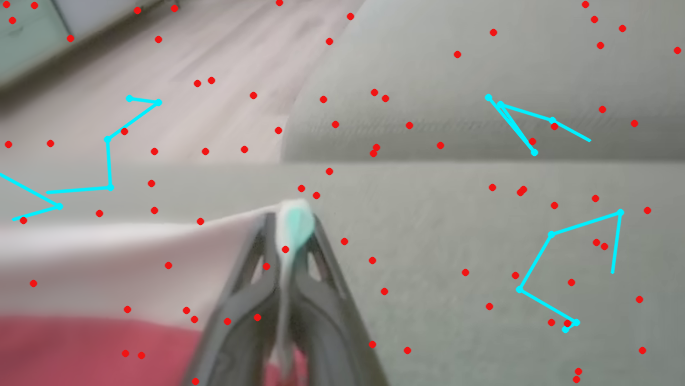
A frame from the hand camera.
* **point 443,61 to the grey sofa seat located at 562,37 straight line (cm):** 12.1
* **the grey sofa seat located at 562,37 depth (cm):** 50.1
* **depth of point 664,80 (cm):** 42.7
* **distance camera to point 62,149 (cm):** 143.6
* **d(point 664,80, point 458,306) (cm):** 33.9
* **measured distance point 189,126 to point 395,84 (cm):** 102.1
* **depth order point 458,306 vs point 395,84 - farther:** point 395,84
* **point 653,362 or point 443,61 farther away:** point 443,61
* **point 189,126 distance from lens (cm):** 137.5
